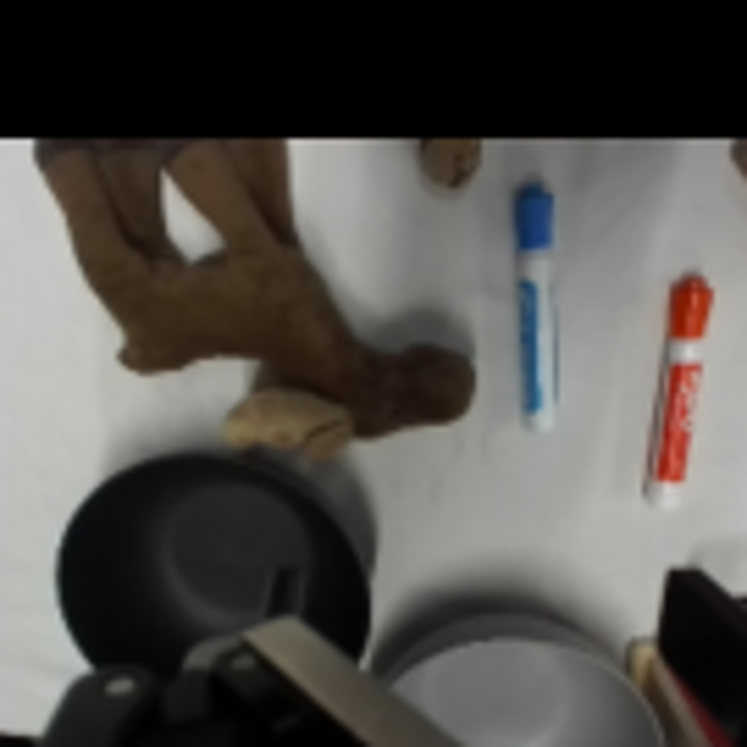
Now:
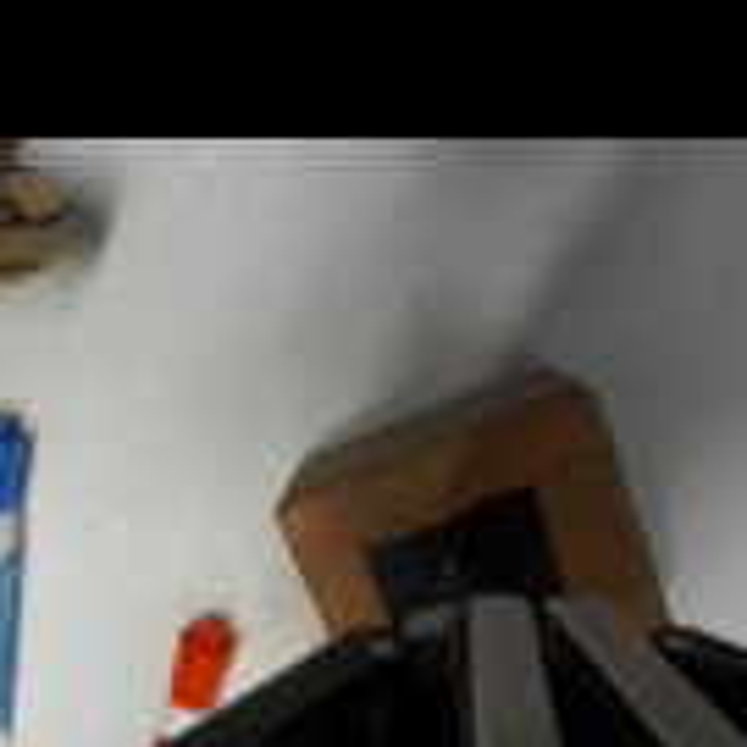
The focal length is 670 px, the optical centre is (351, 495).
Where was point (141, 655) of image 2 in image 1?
[638, 323]
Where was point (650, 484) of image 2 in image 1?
out of view
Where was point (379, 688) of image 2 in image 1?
out of view
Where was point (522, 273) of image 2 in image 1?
out of view
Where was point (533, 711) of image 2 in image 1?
on the gripper
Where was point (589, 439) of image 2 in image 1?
out of view
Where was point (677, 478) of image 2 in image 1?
out of view
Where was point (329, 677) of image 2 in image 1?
on the gripper
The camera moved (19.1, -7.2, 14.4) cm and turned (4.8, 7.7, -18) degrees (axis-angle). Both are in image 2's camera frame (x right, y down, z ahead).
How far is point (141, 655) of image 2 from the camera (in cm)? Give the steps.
Same point in image 1: (638, 323)
Lens distortion: small
Corrected for the turn = (638, 323) rotated by (-4.8, -7.7, 18) degrees = (563, 465)
Shift in x = 563 - 141 = 422 px
Pixels from centre = 563 - 351 = 212 px
Depth = (focal length * move right - pixels from centre * move ahead) / shift = (670 * 19.1 - 212 * 14.4) / 422 = (12797 - 3052.8) / 422 = 9744.2 / 422 = 23.1 cm
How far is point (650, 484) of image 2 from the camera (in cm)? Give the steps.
Same point in image 1: out of view, so can't triangulate
Estimated depth ≈ 20.3 cm
